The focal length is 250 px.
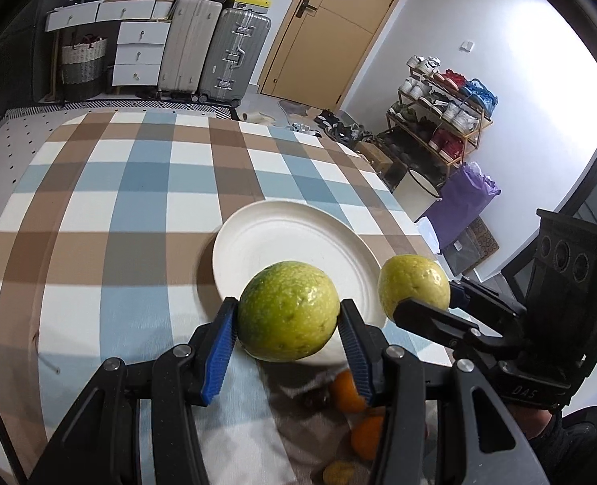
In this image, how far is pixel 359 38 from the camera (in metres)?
1.687

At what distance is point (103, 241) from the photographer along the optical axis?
0.615ft

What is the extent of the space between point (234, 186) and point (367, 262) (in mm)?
201

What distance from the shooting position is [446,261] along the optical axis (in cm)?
134.9

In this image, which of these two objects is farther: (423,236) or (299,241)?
(423,236)

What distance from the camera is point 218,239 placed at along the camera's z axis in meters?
0.220

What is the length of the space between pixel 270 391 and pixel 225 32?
1.740 metres

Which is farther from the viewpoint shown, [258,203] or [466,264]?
[466,264]

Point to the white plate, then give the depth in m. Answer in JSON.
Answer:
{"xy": [280, 245], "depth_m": 0.275}

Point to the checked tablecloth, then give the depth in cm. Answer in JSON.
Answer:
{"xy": [107, 213], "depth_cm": 20.7}

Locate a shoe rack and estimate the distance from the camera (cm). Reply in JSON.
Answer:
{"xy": [444, 105], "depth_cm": 113.7}

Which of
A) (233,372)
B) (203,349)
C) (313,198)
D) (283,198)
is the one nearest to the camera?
(203,349)

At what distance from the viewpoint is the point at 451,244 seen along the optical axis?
1.335m

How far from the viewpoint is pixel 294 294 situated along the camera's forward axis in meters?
0.097

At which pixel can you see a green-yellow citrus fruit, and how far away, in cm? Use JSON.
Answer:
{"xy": [288, 311], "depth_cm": 9.3}

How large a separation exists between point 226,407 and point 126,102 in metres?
1.753

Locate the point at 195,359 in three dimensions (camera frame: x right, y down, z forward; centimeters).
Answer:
(-3.5, 4.0, 7.2)

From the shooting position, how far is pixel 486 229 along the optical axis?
46.89 inches

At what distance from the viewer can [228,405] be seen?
0.154 metres

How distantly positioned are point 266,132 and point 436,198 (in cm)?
106.8

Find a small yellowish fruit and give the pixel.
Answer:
(338, 473)

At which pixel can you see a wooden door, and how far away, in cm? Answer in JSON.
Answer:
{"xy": [332, 41], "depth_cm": 167.3}

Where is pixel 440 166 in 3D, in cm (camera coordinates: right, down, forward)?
(96.3, -50.9, 140.9)
